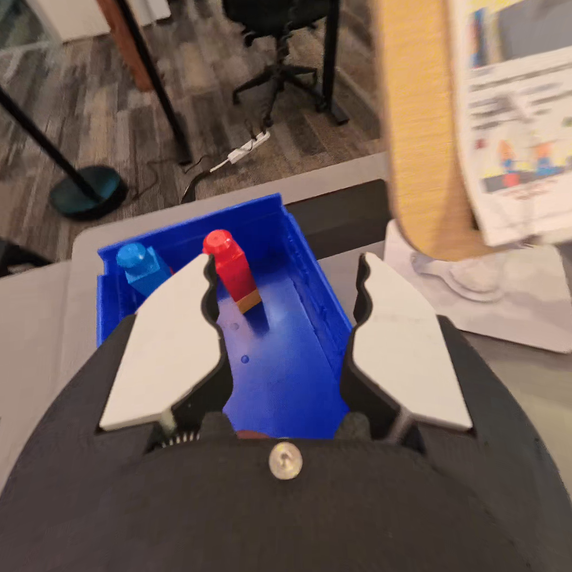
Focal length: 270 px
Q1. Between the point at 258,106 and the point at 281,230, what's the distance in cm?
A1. 194.9

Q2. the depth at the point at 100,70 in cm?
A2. 226.2

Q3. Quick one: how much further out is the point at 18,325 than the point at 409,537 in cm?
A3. 37.3

